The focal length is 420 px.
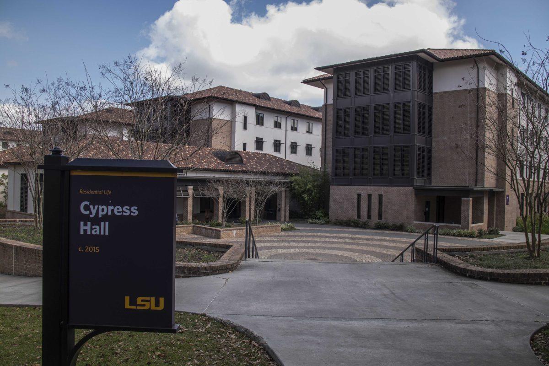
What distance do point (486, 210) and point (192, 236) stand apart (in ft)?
65.1

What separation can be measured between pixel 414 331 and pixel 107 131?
37.3ft

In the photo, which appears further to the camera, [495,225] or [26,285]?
[495,225]

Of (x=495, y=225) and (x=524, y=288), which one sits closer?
(x=524, y=288)

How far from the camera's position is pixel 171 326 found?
11.0 ft

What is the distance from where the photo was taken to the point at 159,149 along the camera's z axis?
12.9 metres

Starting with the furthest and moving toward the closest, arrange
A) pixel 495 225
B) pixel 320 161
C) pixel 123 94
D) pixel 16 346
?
pixel 320 161, pixel 495 225, pixel 123 94, pixel 16 346

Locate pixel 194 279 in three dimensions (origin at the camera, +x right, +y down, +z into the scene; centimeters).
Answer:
(-182, 218, 961)

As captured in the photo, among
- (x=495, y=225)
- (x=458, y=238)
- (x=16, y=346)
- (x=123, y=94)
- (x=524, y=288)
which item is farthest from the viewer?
(x=495, y=225)

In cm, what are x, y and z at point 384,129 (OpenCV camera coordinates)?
(795, -384, 3056)

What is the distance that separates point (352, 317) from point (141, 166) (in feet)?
16.2

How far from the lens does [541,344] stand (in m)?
6.01

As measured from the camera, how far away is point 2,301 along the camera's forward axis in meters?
8.57

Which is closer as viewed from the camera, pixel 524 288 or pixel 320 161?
pixel 524 288

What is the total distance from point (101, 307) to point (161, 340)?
8.81 ft

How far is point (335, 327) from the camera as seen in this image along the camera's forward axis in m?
6.46

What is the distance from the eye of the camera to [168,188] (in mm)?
3357

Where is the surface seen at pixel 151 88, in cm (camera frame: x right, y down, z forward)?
(-363, -279, 1256)

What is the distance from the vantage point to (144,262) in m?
3.39

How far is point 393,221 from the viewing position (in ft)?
97.3

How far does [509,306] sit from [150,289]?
23.0 feet

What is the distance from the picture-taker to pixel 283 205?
34.1 metres

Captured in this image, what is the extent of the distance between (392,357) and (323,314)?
192cm
